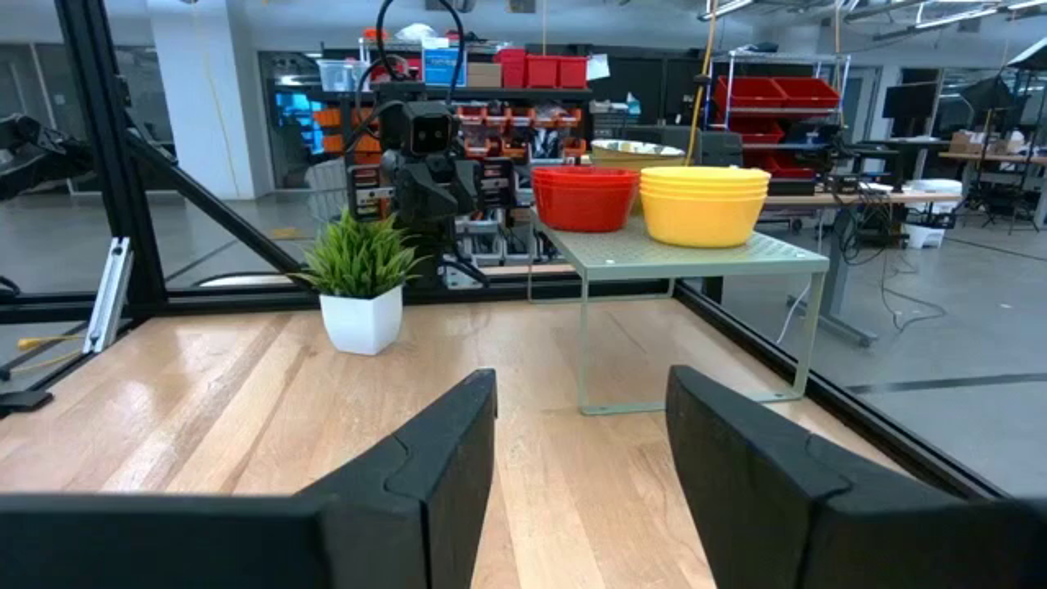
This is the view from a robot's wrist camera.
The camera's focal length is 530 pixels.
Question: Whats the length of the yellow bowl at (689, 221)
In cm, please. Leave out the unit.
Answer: 9.8

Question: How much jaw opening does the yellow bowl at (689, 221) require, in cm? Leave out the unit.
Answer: 4.2

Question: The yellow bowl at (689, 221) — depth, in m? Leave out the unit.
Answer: 0.478

